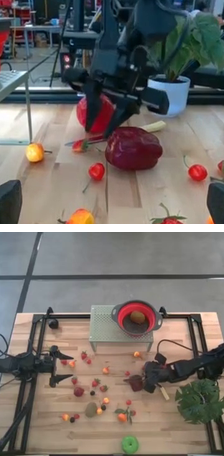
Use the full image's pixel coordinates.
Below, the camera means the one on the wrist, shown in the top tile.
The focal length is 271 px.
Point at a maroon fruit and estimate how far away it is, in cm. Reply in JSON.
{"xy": [133, 148], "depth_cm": 41.7}
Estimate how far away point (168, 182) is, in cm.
40.6
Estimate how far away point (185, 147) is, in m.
0.511
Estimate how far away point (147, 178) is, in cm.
41.2
